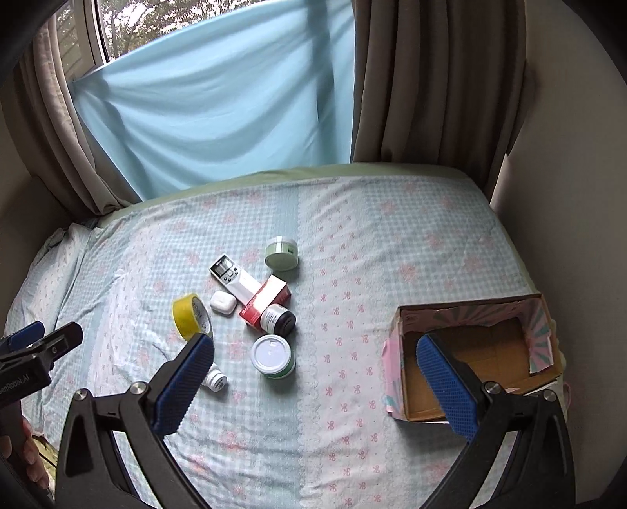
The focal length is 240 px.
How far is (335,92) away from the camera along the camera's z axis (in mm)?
711

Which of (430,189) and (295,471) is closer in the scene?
(295,471)

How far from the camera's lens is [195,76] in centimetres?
59.6

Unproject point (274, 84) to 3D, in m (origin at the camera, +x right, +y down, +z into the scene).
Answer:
(-0.142, -0.662, 0.674)

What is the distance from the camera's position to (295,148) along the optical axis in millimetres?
906

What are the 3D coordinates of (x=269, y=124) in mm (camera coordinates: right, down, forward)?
(-174, -560, 809)

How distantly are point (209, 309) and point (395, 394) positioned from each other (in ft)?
1.336

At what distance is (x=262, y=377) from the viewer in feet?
1.306

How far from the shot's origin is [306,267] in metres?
0.523

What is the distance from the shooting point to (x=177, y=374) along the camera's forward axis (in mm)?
77

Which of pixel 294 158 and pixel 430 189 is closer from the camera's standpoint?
pixel 430 189

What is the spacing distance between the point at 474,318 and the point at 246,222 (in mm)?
580

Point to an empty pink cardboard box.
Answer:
(541,325)

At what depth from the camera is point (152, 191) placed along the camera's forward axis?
100.2 centimetres

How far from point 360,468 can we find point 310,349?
0.789 ft

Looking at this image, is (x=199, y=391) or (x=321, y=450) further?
(x=199, y=391)

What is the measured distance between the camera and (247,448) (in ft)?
1.048

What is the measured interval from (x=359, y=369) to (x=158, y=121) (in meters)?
1.126
